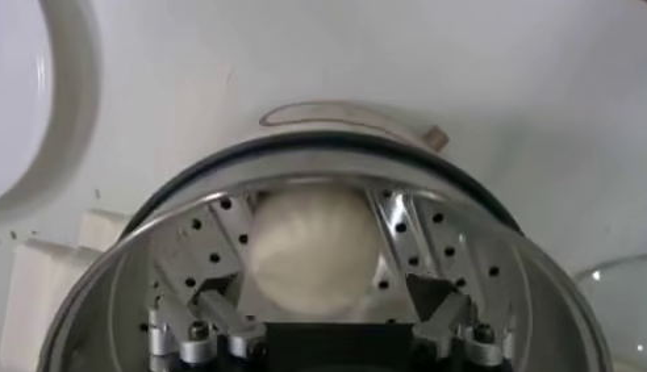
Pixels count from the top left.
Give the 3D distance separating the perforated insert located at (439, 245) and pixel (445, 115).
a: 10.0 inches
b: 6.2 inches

b: 6.2 inches

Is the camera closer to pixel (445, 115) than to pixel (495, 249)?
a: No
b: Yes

a: No

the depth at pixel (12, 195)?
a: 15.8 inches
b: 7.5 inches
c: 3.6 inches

a: 15.8 inches

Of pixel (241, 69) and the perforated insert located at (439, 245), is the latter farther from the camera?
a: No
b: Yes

a: No

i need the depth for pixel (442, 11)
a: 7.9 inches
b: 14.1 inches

b: 14.1 inches

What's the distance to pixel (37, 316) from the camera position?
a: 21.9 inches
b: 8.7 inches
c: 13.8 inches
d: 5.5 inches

b: 8.7 inches

